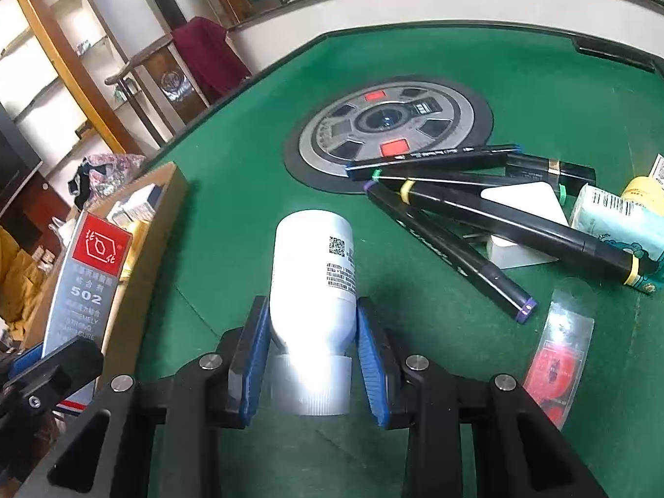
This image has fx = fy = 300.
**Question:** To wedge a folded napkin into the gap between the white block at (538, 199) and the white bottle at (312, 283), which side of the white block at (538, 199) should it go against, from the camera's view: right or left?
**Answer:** left

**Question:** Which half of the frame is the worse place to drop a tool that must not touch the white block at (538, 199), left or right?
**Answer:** right

